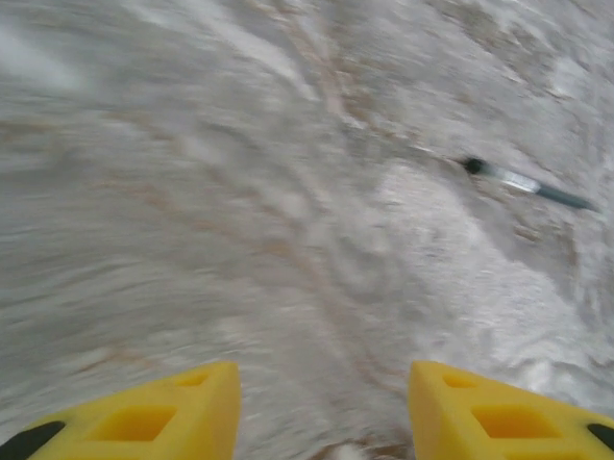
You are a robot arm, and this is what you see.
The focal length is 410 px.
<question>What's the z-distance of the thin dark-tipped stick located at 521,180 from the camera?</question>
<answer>Maybe 0.238 m.</answer>
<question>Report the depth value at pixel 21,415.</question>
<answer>Pixel 21,415 sits about 0.111 m away.</answer>
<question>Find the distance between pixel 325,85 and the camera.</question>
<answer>It's about 0.175 m away.</answer>
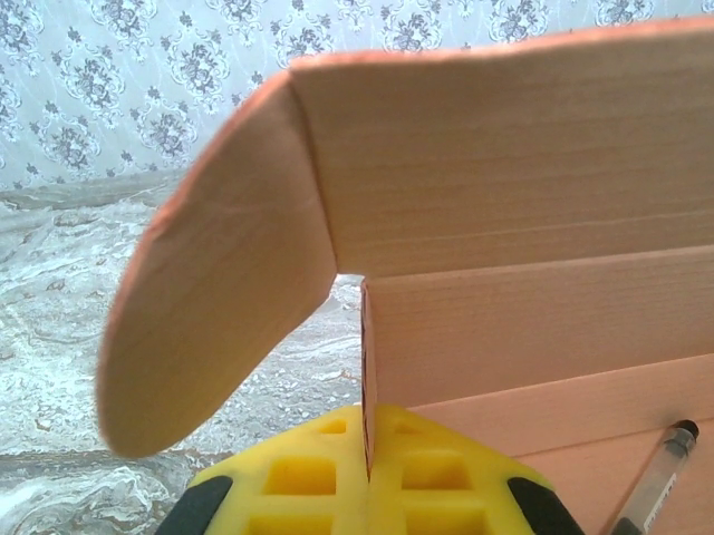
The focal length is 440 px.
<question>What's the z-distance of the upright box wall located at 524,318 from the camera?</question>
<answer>Maybe 0.104 m.</answer>
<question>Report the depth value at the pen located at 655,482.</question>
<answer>The pen located at 655,482 sits about 0.158 m away.</answer>
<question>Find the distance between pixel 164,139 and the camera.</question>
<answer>It's about 0.511 m away.</answer>
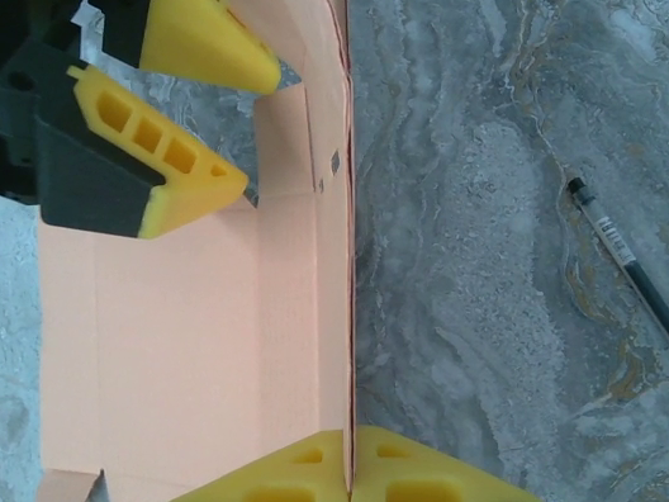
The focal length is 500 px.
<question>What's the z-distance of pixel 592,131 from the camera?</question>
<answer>Maybe 0.278 m.</answer>
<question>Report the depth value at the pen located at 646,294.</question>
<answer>The pen located at 646,294 sits about 0.243 m away.</answer>
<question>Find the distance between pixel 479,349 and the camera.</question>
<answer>It's about 0.255 m away.</answer>
